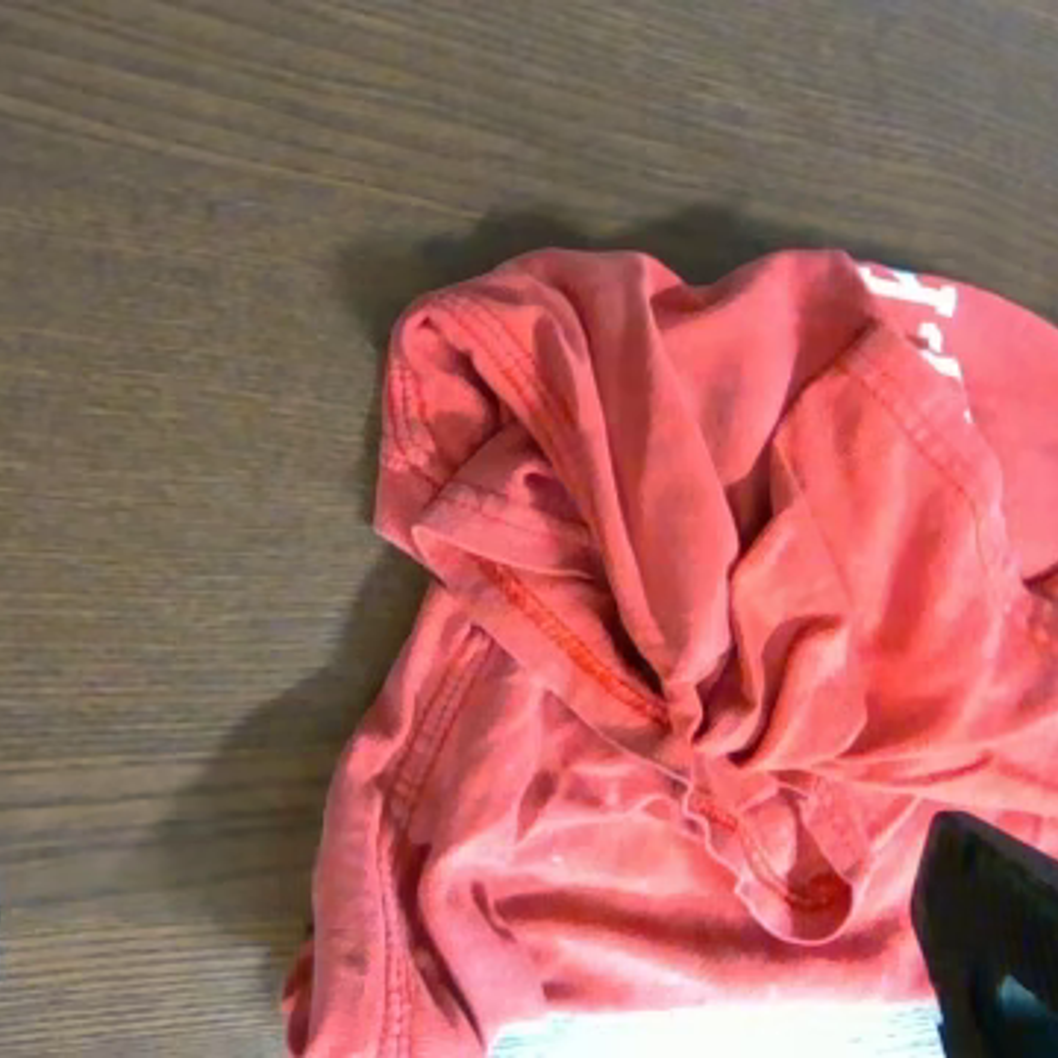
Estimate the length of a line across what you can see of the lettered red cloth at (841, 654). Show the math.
True size ~ 20.4 cm
Opposite edges: (841, 257), (841, 997)
Size in the image = 997 - 257 = 740 px
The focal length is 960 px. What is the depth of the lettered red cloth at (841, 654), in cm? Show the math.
Distance = focal length * true size / size in the image = 960 * 20.4 / 740 = 26.5 cm
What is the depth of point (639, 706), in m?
0.231
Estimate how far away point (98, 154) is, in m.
0.213
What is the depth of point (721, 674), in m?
0.240
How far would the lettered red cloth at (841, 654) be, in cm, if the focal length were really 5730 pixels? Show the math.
Distance = focal length * true size / size in the image = 5730 * 20.4 / 740 = 158.0 cm
